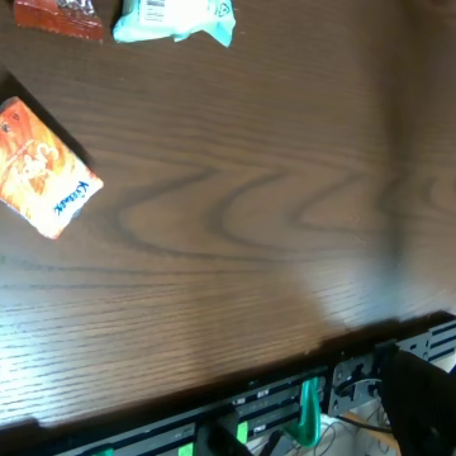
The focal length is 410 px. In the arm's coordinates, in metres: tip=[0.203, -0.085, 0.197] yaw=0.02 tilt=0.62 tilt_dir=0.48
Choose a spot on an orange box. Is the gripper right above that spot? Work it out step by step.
Orange box: pixel (14, 157)
Where the gripper would land: (9, 226)
Error right in the picture ≈ 0.000 m
Error up in the picture ≈ 0.045 m
Picture right, in the arm's axes = (cos(yaw), sin(yaw)) = (cos(0.02), sin(0.02)) = (1.000, 0.020)
Picture up, in the arm's axes = (-sin(yaw), cos(yaw)) = (-0.020, 1.000)
Move = error right × picture right + error up × picture up = 0.000 × (1.000, 0.020) + 0.045 × (-0.020, 1.000) = (-0.001, 0.045) m
Goal = tip + move = (0.203, -0.085) + (-0.001, 0.045) = (0.202, -0.040) m
Distance to move = √((-0.001)² + 0.045²) = 0.045 m
Lined up (within 0.02 m)? 0.045 ≥ 0.02, so no
